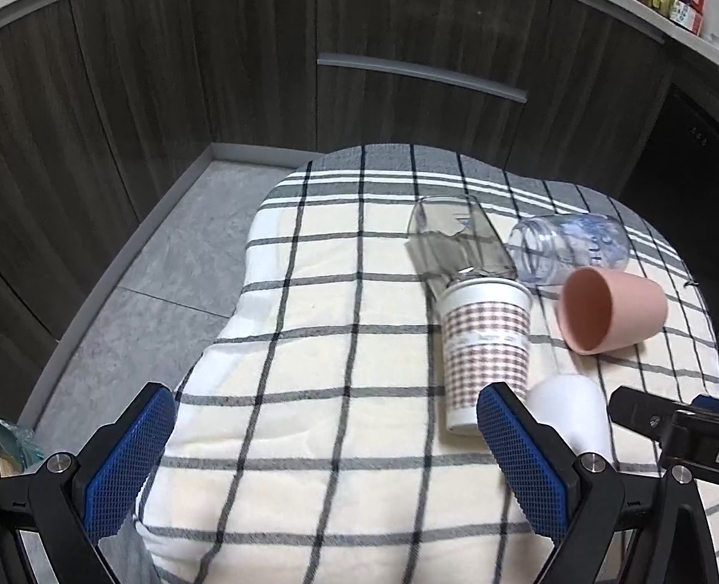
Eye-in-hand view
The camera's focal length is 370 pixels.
**Question:** Where along the depth axis is the surface at (24, 332), counting from the camera, in inches?
**Answer:** 20.4

**Question:** distance camera the surface at (453, 155)
Answer in inches.
**Answer:** 18.4

**Question:** How far are the surface at (313, 278) and the surface at (24, 332) from each other, in inches?
**Answer:** 27.0

**Question:** Under 5.9 in from the camera, the surface at (313, 278)? Answer yes or no.
**Answer:** no

**Question:** Measure the straight-line distance from the surface at (453, 155) to the surface at (52, 56). Answer in inches.
**Answer:** 29.6

**Question:** Check the photo: how much farther is the surface at (52, 56) than the surface at (416, 283), in inches?
**Answer:** 2.9

**Question:** dist the surface at (43, 171) to the surface at (48, 402), in inches?
**Answer:** 21.5

